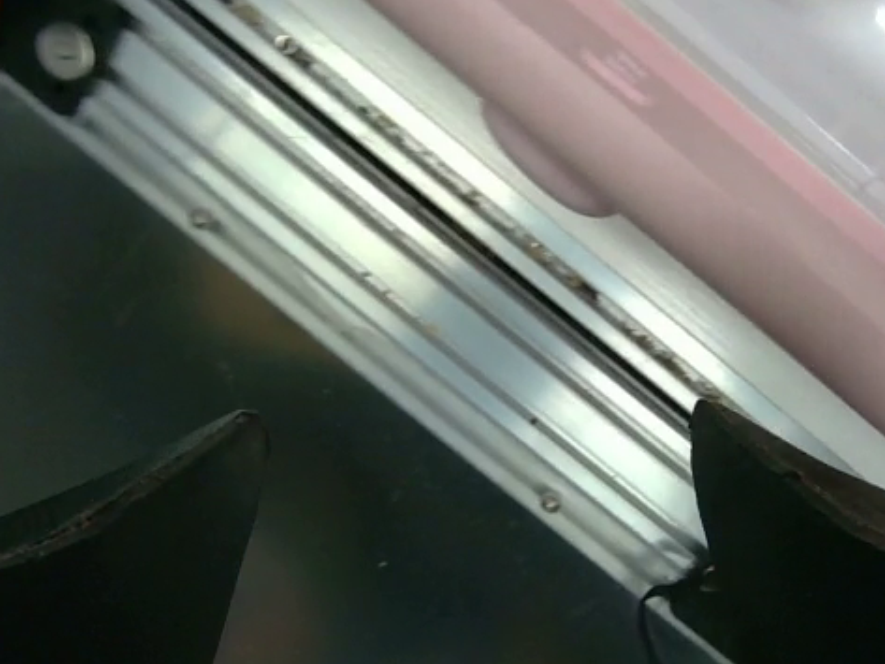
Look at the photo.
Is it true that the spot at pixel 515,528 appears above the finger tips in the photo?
No.
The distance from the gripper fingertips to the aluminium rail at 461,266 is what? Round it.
I estimate 0.22 metres.
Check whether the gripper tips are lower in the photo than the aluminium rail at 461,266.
Yes.
